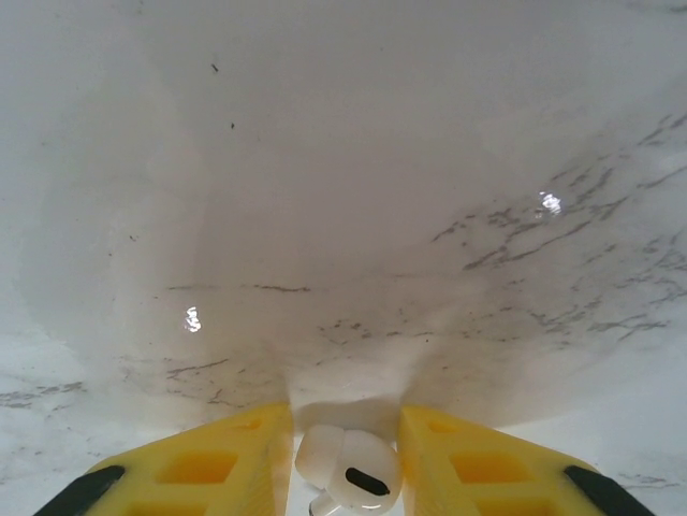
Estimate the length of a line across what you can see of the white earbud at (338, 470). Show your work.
Physical size ≈ 2.2 cm
Opposite edges: (297, 470), (400, 470)
Size in pixels = 400 - 297 = 103 px
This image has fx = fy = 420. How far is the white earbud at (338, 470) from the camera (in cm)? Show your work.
Distance = focal length * physical size / size in pixels = 420 * 2.2 / 103 = 9.0 cm
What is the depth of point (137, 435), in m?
0.095
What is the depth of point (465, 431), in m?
0.075
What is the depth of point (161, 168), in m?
0.063
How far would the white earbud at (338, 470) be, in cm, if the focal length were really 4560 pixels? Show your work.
Distance = focal length * physical size / size in pixels = 4560 * 2.2 / 103 = 97.4 cm
